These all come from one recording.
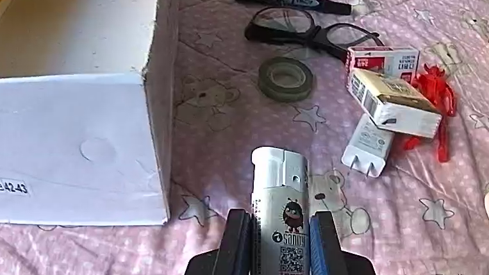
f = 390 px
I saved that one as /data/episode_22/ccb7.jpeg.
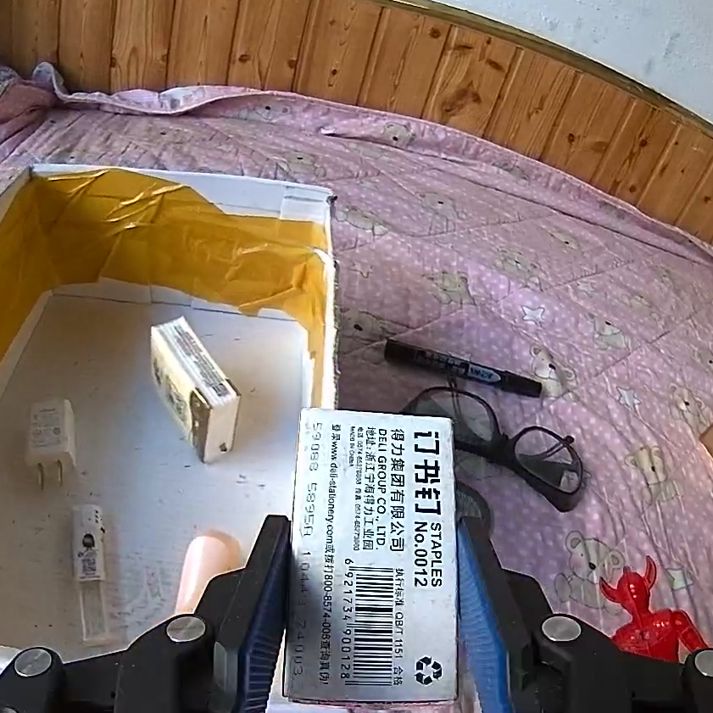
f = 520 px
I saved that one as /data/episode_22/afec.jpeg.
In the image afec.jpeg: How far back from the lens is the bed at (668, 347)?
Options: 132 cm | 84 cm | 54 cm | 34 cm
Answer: 54 cm
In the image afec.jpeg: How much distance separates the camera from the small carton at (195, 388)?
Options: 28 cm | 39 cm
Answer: 28 cm
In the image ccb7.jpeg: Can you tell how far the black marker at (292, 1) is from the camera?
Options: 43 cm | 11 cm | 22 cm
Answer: 43 cm
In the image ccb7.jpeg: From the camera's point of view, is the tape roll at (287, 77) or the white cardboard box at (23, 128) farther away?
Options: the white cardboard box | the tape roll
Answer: the tape roll
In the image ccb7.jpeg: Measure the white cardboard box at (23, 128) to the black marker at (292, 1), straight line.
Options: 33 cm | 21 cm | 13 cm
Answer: 33 cm
